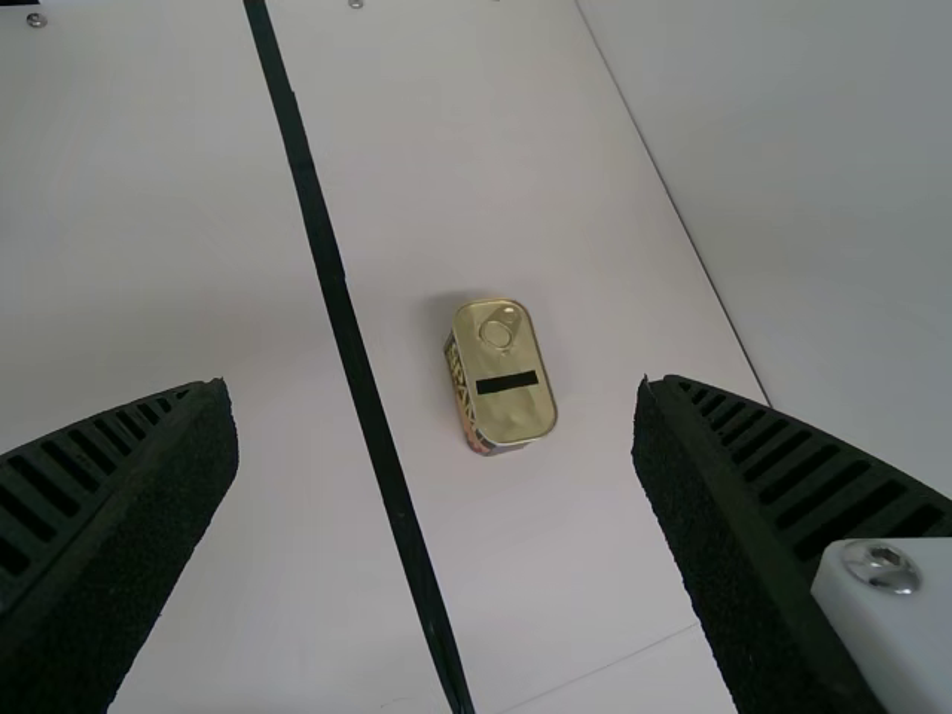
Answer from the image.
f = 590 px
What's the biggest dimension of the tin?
It measures roughly 4.1in.
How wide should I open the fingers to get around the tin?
roughly 2.5in
